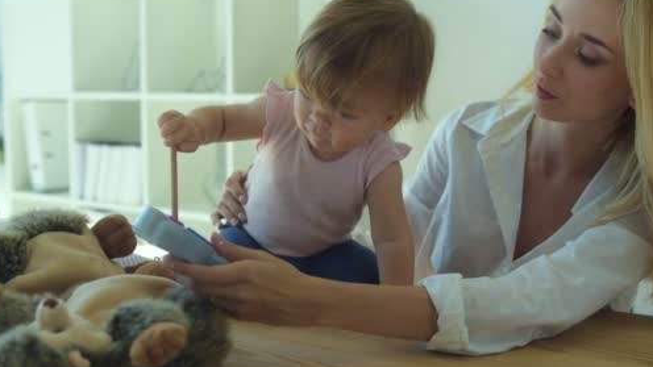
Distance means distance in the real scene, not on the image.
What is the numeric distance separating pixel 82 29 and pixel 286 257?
2.34m

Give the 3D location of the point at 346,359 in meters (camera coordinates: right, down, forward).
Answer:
(0.02, 0.19, 0.84)

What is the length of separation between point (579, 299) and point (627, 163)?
0.27 metres

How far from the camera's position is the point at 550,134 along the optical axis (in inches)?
52.0

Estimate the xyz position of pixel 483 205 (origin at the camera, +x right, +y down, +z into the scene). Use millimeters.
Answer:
(268, 38, 1314)

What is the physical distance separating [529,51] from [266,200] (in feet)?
5.37

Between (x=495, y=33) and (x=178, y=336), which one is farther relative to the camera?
(x=495, y=33)

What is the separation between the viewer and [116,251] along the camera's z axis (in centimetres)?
88

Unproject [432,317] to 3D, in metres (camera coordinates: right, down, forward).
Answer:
(0.12, 0.16, 0.89)

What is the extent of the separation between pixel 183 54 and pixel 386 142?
2092 mm

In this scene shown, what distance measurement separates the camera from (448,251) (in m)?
1.34

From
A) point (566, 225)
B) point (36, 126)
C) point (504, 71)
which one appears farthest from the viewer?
point (36, 126)

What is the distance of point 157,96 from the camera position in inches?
112

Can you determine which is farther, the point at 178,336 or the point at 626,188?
the point at 626,188

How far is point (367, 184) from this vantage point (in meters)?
1.10

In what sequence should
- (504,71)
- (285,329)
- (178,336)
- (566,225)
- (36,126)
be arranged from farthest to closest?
(36,126) > (504,71) > (566,225) > (285,329) > (178,336)

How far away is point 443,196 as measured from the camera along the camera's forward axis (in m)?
1.39

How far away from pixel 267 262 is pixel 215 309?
0.29 ft

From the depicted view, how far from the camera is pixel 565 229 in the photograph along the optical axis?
1137 mm

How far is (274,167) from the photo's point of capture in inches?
44.8

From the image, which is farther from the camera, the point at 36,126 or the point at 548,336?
the point at 36,126

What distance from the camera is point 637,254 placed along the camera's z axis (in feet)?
3.37

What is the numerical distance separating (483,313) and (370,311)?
15 cm
